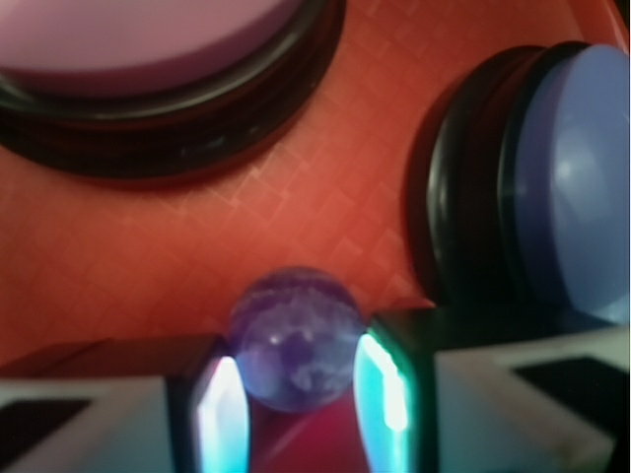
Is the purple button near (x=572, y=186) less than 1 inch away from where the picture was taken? no
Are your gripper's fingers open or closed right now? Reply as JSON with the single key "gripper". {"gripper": "open"}
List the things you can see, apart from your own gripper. a pink-topped button, a blue-topped button, a purple ball, a red textured surface
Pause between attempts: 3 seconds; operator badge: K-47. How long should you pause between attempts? You should pause for 3 seconds between attempts.
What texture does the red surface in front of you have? a woven, basket-like pattern
